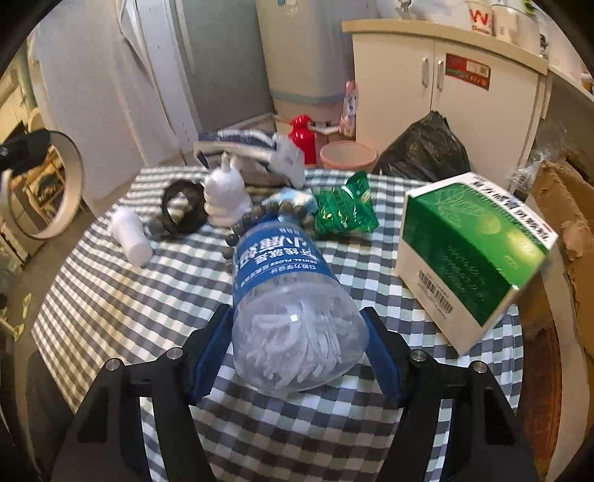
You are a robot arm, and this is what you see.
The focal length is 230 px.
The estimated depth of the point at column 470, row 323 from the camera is 98 millimetres.
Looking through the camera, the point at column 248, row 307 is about 101 millimetres away.
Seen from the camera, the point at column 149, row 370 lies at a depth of 65 millimetres.
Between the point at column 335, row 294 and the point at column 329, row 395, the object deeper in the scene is the point at column 329, row 395.
